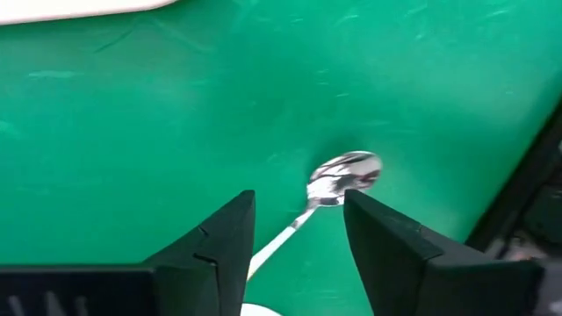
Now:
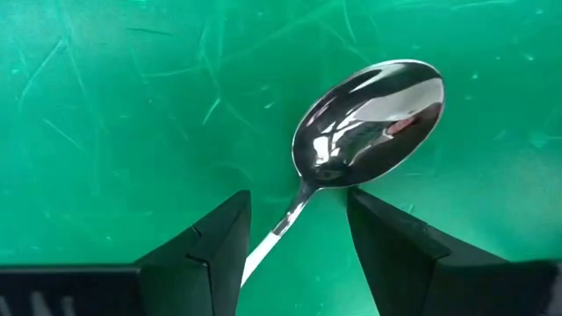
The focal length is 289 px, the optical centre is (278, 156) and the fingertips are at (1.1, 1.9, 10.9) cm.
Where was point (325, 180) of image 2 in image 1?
[325, 200]
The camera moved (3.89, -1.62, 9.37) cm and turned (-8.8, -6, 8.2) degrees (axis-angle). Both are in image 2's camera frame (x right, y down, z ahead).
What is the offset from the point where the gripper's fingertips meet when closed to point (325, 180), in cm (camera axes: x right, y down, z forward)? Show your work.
In image 1: (325, 200)
Lens distortion: small
Corrected for the turn = (325, 200) rotated by (8.8, 6, -8.2) degrees = (359, 146)
Disparity in x = 359 - 325 = 34 px
Pixels from centre = 359 - 278 = 81 px
Depth = (focal length · move right - pixels from centre · move ahead) / disparity = (289 · 3.89 - 81 · 9.37) / 34 = (1124.21 - 758.97) / 34 = 365.24 / 34 = 10.7 cm
Right of the camera = (x - centre x) · depth / focal length = (325 - 278) · 10.7 / 289 = 1.7 cm
Down from the camera = (y - centre y) · depth / focal length = (180 - 156) · 10.7 / 289 = 0.9 cm
From the fingertips = (right, down, depth) - fingertips = (1.7, 0.9, 10.7) - (1.1, 1.9, 10.9) = (0.6, -1.0, -0.2) cm
If I closed now, would that point be between the fingertips? maybe
